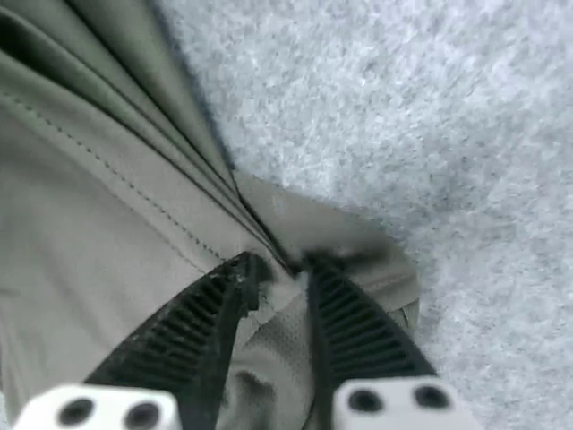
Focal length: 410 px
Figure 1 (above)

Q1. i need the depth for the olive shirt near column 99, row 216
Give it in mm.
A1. about 141 mm

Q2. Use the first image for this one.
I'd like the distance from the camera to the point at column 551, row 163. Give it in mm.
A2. about 123 mm

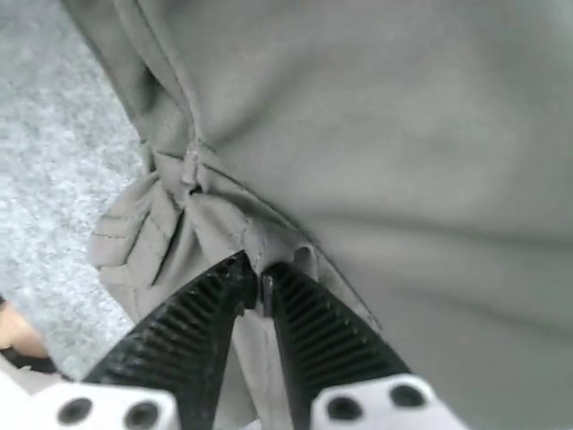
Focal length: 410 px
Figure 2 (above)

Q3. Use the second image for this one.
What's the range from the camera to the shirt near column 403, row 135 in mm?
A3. about 114 mm

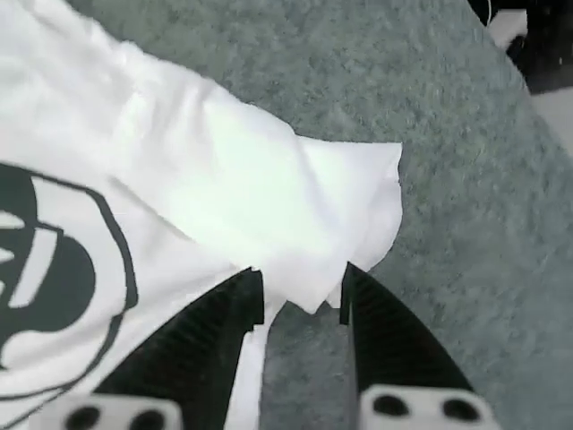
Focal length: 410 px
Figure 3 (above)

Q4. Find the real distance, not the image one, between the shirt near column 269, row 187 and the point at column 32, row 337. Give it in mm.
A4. about 118 mm

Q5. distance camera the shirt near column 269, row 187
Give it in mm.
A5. about 192 mm

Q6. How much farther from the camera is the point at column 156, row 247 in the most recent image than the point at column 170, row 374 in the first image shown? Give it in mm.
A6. 97 mm

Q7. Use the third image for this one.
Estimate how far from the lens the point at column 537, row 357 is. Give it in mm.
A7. about 279 mm

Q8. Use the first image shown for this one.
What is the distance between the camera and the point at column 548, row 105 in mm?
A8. about 115 mm

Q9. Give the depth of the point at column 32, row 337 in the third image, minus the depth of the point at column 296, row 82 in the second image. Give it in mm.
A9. 57 mm

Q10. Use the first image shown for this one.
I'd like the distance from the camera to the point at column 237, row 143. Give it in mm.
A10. about 126 mm

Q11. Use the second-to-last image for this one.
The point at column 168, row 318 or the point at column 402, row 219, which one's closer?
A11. the point at column 168, row 318

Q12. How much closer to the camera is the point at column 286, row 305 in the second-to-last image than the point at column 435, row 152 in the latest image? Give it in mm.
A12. 128 mm

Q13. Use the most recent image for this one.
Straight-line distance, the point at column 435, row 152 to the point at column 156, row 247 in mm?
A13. about 161 mm

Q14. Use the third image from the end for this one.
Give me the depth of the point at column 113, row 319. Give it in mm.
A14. about 161 mm

